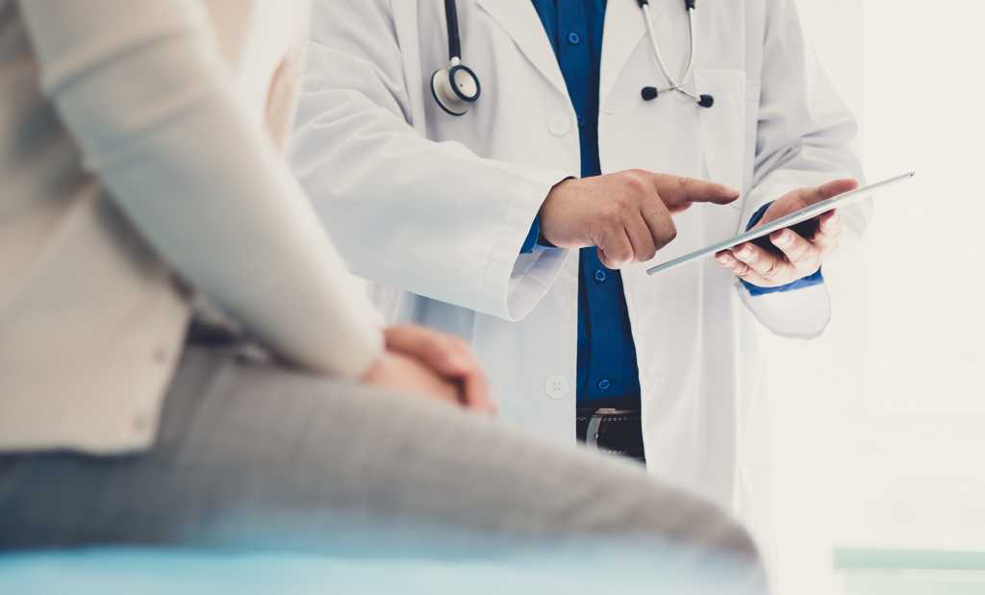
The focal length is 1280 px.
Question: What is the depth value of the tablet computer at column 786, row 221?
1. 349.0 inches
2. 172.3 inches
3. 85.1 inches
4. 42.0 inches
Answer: 4

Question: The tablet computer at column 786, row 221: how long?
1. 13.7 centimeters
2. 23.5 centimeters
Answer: 2

